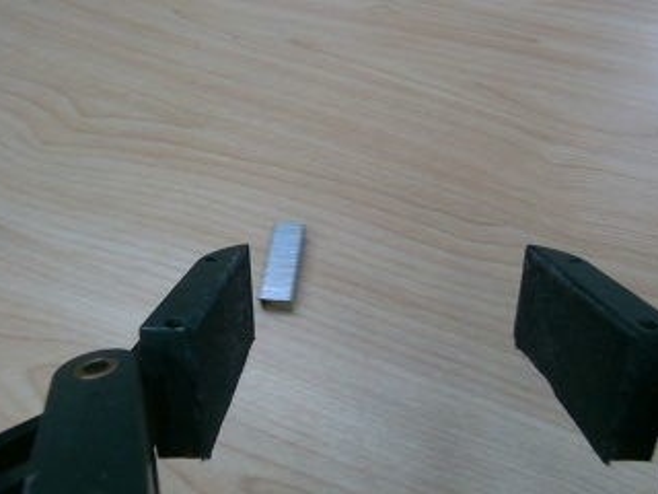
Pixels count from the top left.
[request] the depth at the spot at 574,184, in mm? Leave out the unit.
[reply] 199
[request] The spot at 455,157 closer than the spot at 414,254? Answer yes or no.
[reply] no
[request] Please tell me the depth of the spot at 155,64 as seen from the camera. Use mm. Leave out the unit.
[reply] 267
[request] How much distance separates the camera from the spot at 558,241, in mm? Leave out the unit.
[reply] 182
